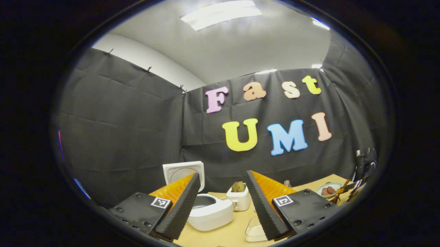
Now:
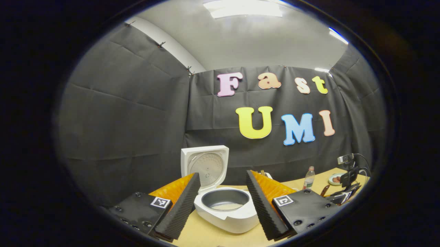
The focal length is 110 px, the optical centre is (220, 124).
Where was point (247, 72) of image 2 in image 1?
[232, 85]
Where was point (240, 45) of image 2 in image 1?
[230, 54]
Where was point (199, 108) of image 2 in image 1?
[192, 125]
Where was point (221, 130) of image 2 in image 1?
[211, 145]
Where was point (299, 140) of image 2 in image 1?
[288, 149]
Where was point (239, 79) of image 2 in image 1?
[225, 94]
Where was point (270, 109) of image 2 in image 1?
[255, 121]
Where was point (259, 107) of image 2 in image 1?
[244, 120]
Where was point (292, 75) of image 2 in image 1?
[279, 81]
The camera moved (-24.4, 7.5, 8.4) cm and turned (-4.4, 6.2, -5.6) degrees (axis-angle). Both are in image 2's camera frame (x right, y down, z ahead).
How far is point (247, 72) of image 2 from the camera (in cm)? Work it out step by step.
Match in image 1: (232, 85)
Lens distortion: too large to triangulate
Depth by eye ≈ 114.6 cm
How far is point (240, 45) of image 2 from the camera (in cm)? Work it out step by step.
Match in image 1: (230, 54)
Lens distortion: too large to triangulate
Depth by eye ≈ 186.4 cm
